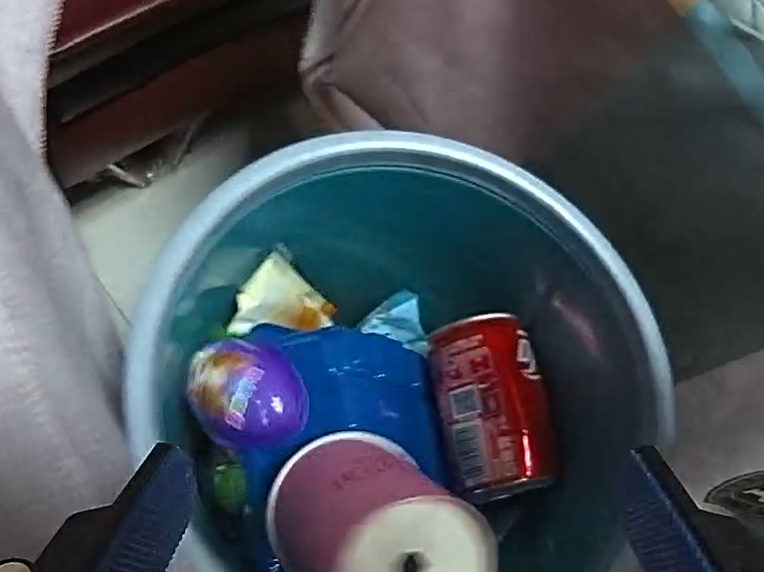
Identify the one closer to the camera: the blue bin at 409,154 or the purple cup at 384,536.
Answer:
The purple cup is closer.
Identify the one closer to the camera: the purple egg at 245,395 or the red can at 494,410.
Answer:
The purple egg is closer.
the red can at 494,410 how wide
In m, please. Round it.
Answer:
I'd put it at 0.06m.
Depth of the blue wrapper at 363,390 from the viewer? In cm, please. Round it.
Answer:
Approximately 28cm.
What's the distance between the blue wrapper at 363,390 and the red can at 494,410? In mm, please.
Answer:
About 71mm apart.
